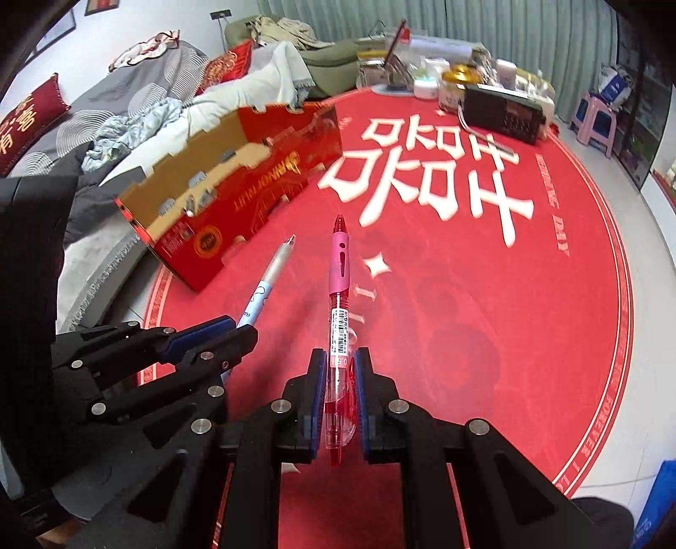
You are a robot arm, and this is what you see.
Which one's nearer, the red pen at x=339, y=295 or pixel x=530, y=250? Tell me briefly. It looks like the red pen at x=339, y=295 is nearer.
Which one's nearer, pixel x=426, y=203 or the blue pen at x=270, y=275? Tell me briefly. It looks like the blue pen at x=270, y=275 is nearer.
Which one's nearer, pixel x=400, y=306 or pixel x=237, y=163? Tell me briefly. It looks like pixel x=400, y=306 is nearer.
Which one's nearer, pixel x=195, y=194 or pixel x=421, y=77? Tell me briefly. It looks like pixel x=195, y=194 is nearer.
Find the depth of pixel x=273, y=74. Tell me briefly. The camera is 106 cm from pixel x=273, y=74.
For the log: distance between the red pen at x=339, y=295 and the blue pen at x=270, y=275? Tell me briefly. approx 6 cm
